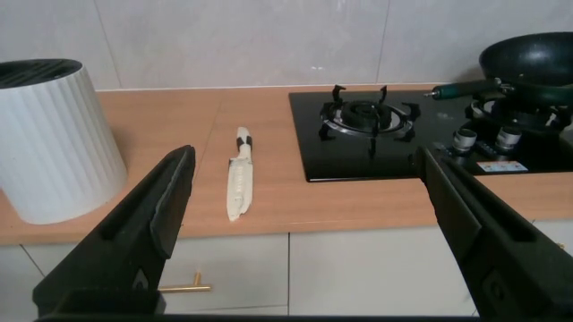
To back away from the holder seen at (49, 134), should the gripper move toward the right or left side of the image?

right

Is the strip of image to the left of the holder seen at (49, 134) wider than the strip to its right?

no

